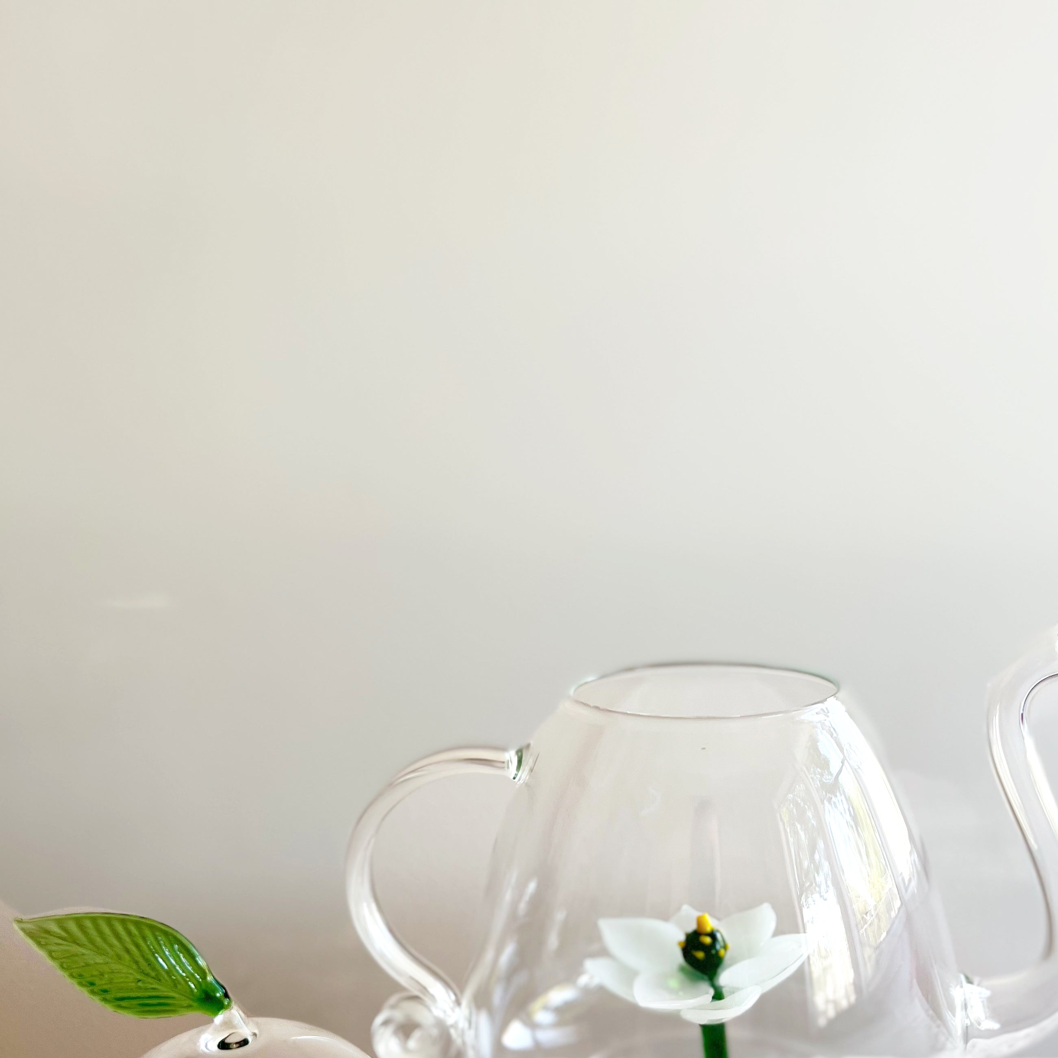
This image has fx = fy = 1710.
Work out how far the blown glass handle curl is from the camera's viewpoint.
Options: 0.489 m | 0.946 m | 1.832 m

0.489 m

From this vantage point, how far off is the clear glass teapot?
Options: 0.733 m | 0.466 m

0.466 m

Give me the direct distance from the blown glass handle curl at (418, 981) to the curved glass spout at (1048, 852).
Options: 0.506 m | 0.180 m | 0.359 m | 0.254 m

0.180 m

